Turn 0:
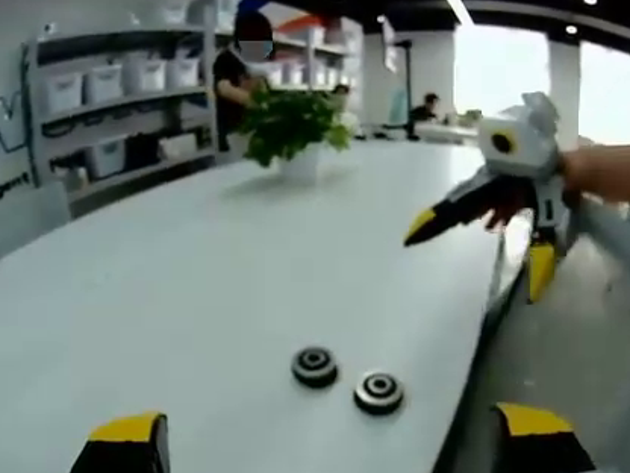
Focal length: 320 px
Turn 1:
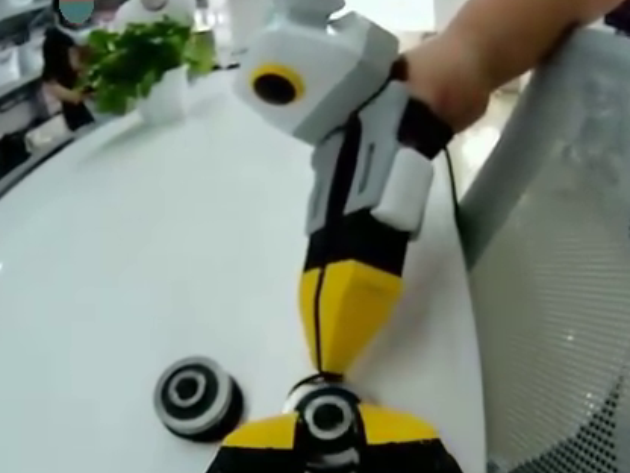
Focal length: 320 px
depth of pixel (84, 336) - 19 cm
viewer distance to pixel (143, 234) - 29 cm
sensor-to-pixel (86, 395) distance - 15 cm
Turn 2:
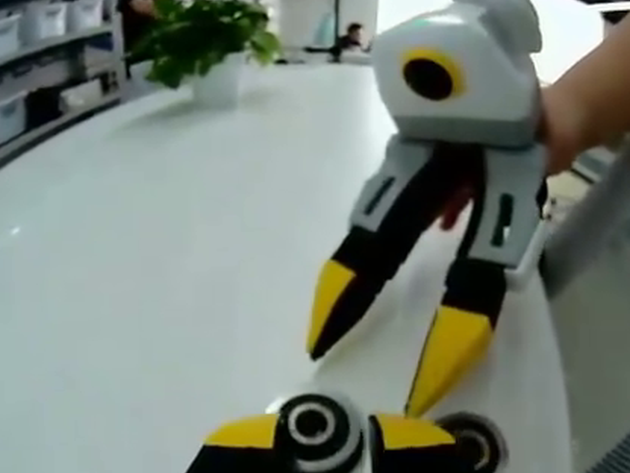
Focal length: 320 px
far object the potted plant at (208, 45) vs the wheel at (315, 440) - The potted plant
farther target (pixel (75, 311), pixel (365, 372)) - Pixel (75, 311)
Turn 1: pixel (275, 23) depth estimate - 12 cm
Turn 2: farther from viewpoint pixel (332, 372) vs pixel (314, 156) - Pixel (314, 156)
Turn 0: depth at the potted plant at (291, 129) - 89 cm
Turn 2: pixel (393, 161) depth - 17 cm
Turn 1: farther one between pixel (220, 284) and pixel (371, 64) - Pixel (220, 284)
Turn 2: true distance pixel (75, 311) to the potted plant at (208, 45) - 62 cm
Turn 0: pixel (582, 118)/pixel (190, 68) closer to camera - Pixel (190, 68)
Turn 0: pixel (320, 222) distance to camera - 68 cm
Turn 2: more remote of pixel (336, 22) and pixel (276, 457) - Pixel (336, 22)
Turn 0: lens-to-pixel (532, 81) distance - 374 cm
